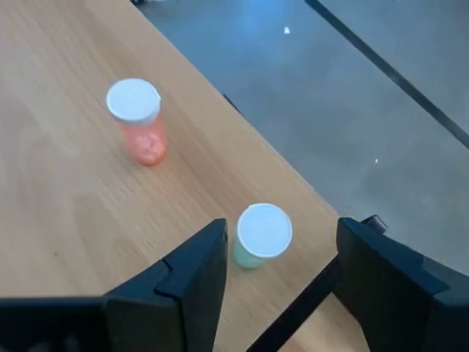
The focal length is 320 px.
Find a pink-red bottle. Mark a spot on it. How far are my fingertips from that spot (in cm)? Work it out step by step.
Where the fingertips would meet: pixel (288, 231), depth ≈ 10.9 cm
Pink-red bottle: pixel (132, 99), depth ≈ 16.5 cm
Forward = object depth - fingertip depth = 16.5 - 10.9 = 5.6 cm
Right of the fingertips ≈ -7.6 cm
Down from the fingertips ≈ -5.9 cm
Distance = √(forward² + right² + down²) = √(5.6² + (-7.6)² + (-5.9)²) = 11.1 cm
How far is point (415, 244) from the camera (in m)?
1.322
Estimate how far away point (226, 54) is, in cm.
154.9
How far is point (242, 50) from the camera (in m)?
1.574
